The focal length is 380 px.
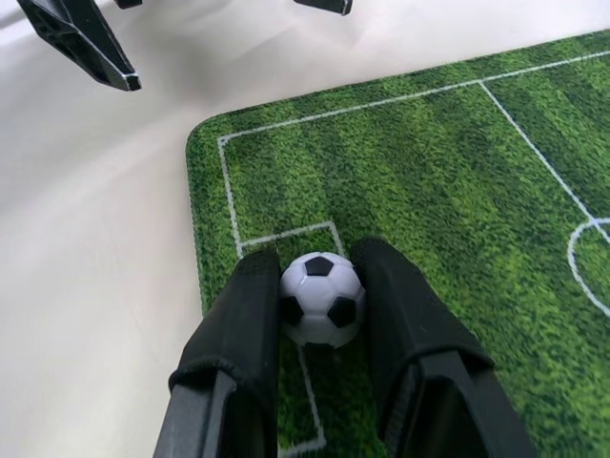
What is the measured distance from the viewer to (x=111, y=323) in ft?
0.359

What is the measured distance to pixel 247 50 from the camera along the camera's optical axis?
177 millimetres

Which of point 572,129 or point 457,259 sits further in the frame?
point 572,129

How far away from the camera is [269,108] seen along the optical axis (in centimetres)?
14.4

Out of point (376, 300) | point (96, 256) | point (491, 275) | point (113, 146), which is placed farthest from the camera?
point (113, 146)

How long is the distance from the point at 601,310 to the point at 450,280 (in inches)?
1.45

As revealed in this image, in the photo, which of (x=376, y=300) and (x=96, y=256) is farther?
(x=96, y=256)

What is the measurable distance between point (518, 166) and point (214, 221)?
3.92 inches

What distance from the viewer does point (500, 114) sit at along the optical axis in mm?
136

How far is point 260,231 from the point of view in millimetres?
115

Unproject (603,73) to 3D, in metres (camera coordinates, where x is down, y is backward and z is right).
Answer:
(-0.059, -0.143, 0.117)

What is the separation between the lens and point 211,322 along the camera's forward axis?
6.5cm

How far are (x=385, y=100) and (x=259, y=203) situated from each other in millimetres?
65

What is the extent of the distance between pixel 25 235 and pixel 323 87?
125 millimetres

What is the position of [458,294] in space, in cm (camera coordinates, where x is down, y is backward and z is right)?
(1.7, -10.0, 4.2)

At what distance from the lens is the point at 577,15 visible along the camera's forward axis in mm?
171

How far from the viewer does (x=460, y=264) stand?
0.104 meters

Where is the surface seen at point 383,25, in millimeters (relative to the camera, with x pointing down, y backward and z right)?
(-98, -181, 41)

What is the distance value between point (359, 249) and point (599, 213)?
0.255ft

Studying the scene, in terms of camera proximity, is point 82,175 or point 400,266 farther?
point 82,175

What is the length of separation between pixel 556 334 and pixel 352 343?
0.165ft

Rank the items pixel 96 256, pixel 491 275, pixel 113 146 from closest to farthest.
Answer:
pixel 491 275 < pixel 96 256 < pixel 113 146

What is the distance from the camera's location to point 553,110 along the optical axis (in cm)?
13.6
